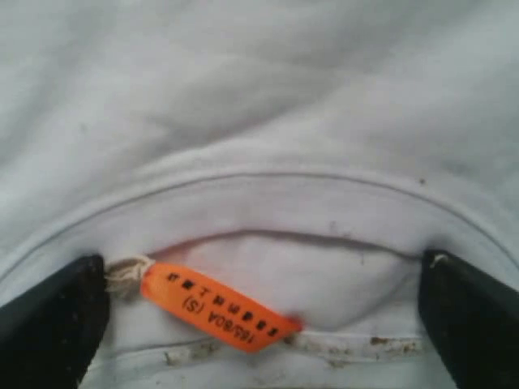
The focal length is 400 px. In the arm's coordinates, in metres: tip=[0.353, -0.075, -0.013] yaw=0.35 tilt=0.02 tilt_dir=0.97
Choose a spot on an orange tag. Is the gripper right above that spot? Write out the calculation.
Orange tag: at (215, 306)
Spot straight below the gripper: (263, 280)
Error right in the picture ≈ -0.013 m
Error up in the picture ≈ -0.001 m
Picture right, in the arm's axes = (cos(yaw), sin(yaw)) = (cos(0.35), sin(0.35)) = (0.939, 0.343)
Picture up, in the arm's axes = (-sin(yaw), cos(yaw)) = (-0.343, 0.939)
Move = error right · picture right + error up · picture up = -0.013 · (0.939, 0.343) + (-0.001) · (-0.343, 0.939) = (-0.012, -0.005) m
Goal = tip + move = (0.353, -0.075) + (-0.012, -0.005) = (0.341, -0.080) m
Distance to move = √((-0.012)² + (-0.005)²) = 0.013 m
Lined up (within 0.02 m)? 0.013 < 0.02, so yes
